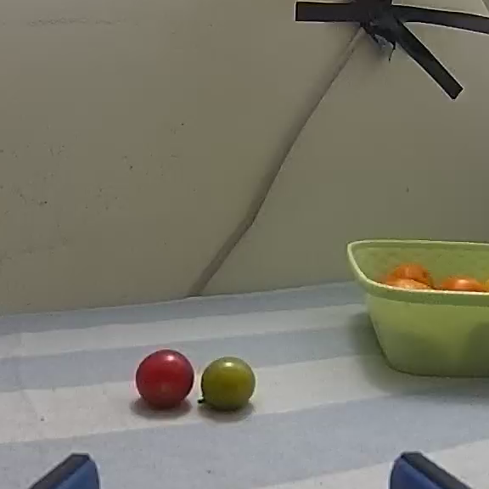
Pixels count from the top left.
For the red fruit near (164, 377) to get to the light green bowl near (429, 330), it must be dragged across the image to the right.
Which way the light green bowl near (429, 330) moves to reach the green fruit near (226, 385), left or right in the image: left.
